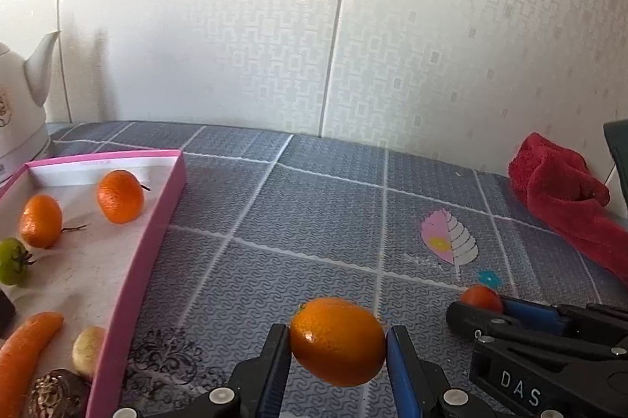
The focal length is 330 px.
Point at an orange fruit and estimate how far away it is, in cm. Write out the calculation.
Position in the image: (335, 338)
Opposite edges: (291, 320), (382, 363)
Size in pixels = √((382 − 291)² + (363 − 320)²) = 101 px
Actual size ≈ 3.7 cm
Distance from the camera = focal length × actual size / size in pixels = 330 × 3.7 / 101 = 12.1 cm
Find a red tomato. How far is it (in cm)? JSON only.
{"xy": [478, 295], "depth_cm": 18.2}
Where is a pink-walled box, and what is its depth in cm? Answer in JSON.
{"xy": [94, 275], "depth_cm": 17.3}
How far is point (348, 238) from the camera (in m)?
0.24
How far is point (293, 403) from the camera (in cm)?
14.5
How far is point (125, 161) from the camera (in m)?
0.23
